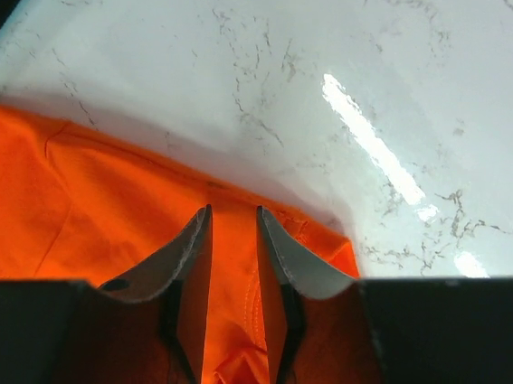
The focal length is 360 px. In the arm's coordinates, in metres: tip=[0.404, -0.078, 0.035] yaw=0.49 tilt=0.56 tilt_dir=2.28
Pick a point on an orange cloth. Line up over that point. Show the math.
Orange cloth: pixel (55, 199)
Where the gripper would land: (239, 198)
Error right in the image ≈ -0.095 m
Error up in the image ≈ -0.005 m
Image right, in the arm's axes = (cos(yaw), sin(yaw)) = (cos(0.49), sin(0.49)) = (0.882, 0.471)
Image up, in the arm's axes = (-sin(yaw), cos(yaw)) = (-0.471, 0.882)
Move = error right × image right + error up × image up = -0.095 × (0.882, 0.471) + (-0.005) × (-0.471, 0.882) = (-0.081, -0.049) m
Goal = tip + move = (0.404, -0.078) + (-0.081, -0.049) = (0.323, -0.127) m
Distance to move = √((-0.081)² + (-0.049)²) = 0.095 m
Already lined up (within 0.02 m)? 0.095 ≥ 0.02, so no
